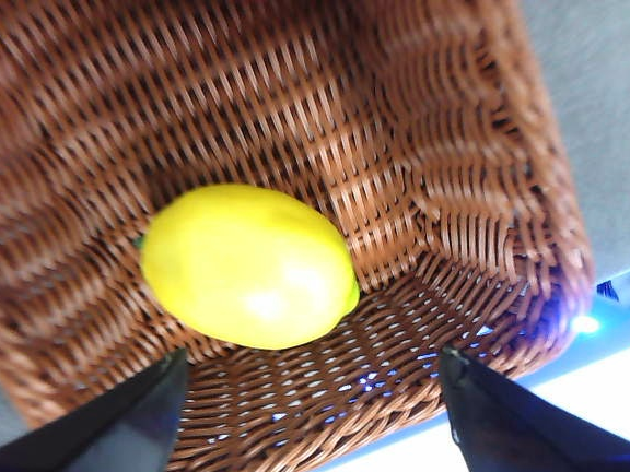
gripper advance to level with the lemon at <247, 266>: 4.0 cm
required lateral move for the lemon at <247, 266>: left
